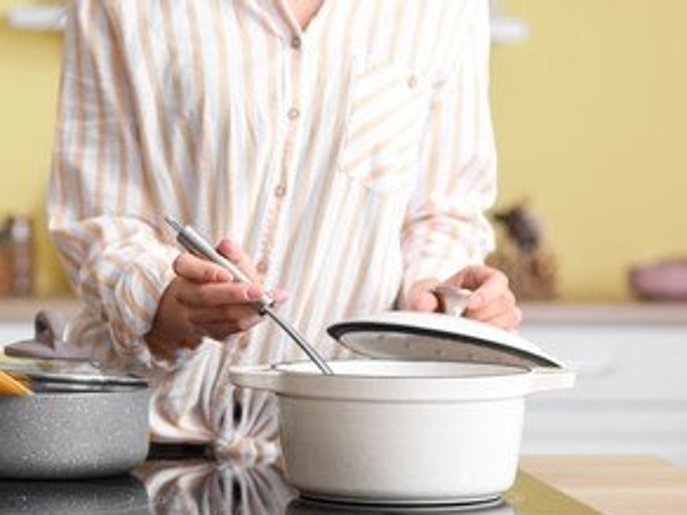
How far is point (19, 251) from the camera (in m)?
4.94
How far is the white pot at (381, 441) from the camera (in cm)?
233.8
